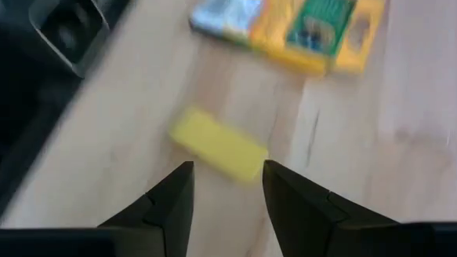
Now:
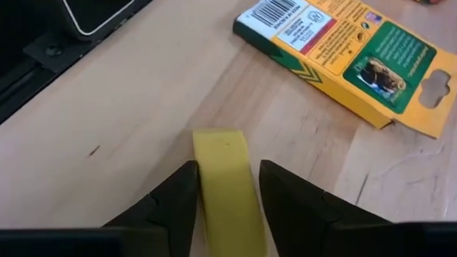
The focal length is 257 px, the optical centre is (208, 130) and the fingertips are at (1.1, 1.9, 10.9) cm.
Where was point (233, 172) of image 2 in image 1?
[216, 147]
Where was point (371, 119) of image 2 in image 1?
[313, 71]
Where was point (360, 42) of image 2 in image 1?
[294, 8]
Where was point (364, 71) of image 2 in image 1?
[300, 32]
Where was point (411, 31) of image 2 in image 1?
out of view
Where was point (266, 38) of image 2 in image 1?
[218, 29]
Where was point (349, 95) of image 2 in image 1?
[292, 56]
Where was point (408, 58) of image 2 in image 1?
[334, 13]
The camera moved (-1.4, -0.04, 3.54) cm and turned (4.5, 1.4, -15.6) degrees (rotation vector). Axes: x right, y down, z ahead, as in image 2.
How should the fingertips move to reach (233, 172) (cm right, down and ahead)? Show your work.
Match in image 1: (216, 147)
Lens distortion: small
With the camera's turn undone = (216, 147) rotated by (-4.5, -1.4, 15.6) degrees = (202, 168)
Parallax in x = 202 - 233 = -31 px
Pixels from centre = 202 - 208 = -6 px
Depth = (focal length · move right - pixels from centre · move ahead) / parallax = (257 · (-1.4) - (-6) · 3.54) / (-31) = (-359.8 - (-21.24)) / (-31) = -338.56 / (-31) = 10.9 cm
Right of the camera = (x - centre x) · depth / focal length = (233 - 208) · 10.9 / 257 = 1.1 cm
Down from the camera = (y - centre y) · depth / focal length = (172 - 130) · 10.9 / 257 = 1.8 cm
From the fingertips = (right, down, depth) - fingertips = (1.1, 1.8, 10.9) - (1.1, 1.9, 10.9) = (0.0, -0.1, 0.0) cm
Between the fingers? yes
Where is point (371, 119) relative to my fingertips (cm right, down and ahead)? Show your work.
Match in image 1: (313, 71)
Lens distortion: small
With the camera's turn undone = (313, 71) rotated by (-4.5, -1.4, 15.6) degrees = (314, 121)
Parallax in x = 314 - 371 = -57 px
Pixels from centre = 314 - 208 = 106 px
Depth = (focal length · move right - pixels from centre · move ahead) / parallax = (257 · (-1.4) - 106 · 3.54) / (-57) = (-359.8 - 375.24) / (-57) = -735.04 / (-57) = 12.9 cm
Right of the camera = (x - centre x) · depth / focal length = (371 - 208) · 12.9 / 257 = 8.2 cm
Down from the camera = (y - centre y) · depth / focal length = (119 - 130) · 12.9 / 257 = -0.6 cm
From the fingertips = (right, down, depth) - fingertips = (8.2, -0.6, 12.9) - (1.1, 1.9, 10.9) = (7.1, -2.5, 2.0) cm
Between the fingers? no
